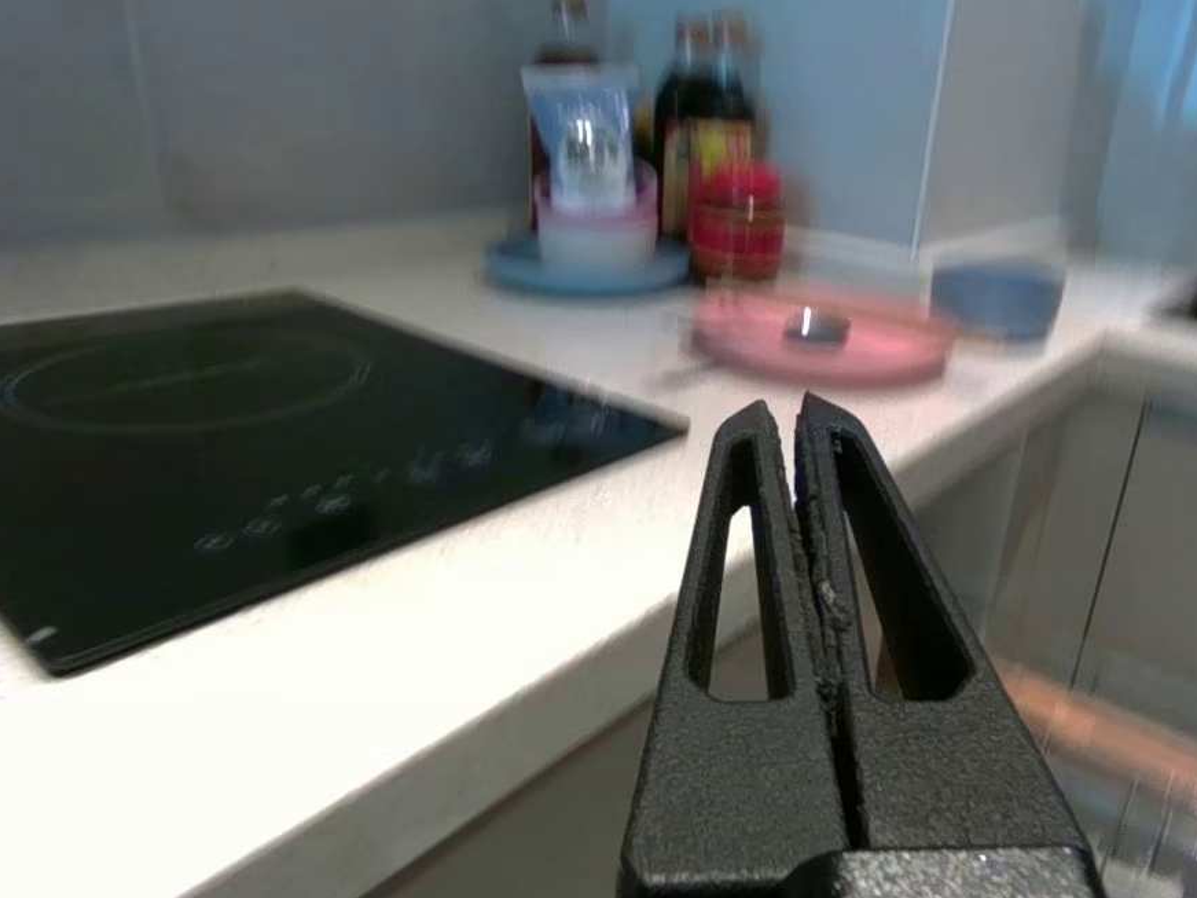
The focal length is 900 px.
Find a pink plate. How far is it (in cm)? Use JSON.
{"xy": [895, 348], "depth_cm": 66.2}
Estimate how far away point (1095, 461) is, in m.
0.84
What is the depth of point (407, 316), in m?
0.68
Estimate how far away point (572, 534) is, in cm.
38.3
